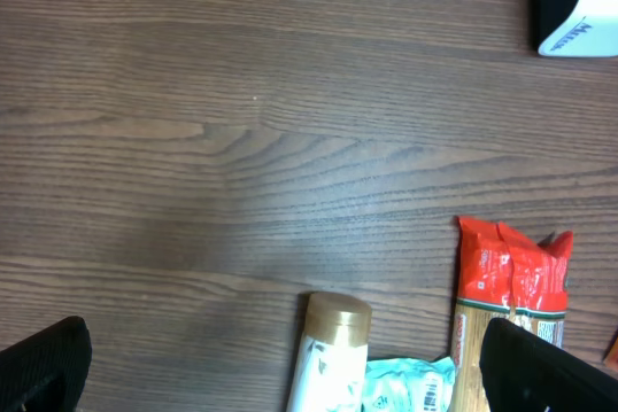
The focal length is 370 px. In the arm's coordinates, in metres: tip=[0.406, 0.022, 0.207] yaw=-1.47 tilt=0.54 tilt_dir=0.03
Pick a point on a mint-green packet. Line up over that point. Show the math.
Mint-green packet: pixel (408, 385)
Spot straight below the gripper: (267, 269)
Offset right in the picture ≈ 0.107 m
Offset up in the picture ≈ -0.084 m
Picture right, in the arm's axes = (cos(yaw), sin(yaw)) = (cos(-1.47), sin(-1.47)) = (0.101, -0.995)
Picture up, in the arm's axes = (-sin(yaw), cos(yaw)) = (0.995, 0.101)
Move = offset right * picture right + offset up * picture up = 0.107 * (0.101, -0.995) + (-0.084) * (0.995, 0.101) = (-0.073, -0.115) m
Goal = tip + move = (0.406, 0.022) + (-0.073, -0.115) = (0.333, -0.093) m
Distance to move = sqrt((-0.073)^2 + (-0.115)^2) = 0.136 m
Lined up to begin with (within 0.02 m)? 0.136 >= 0.02, so no
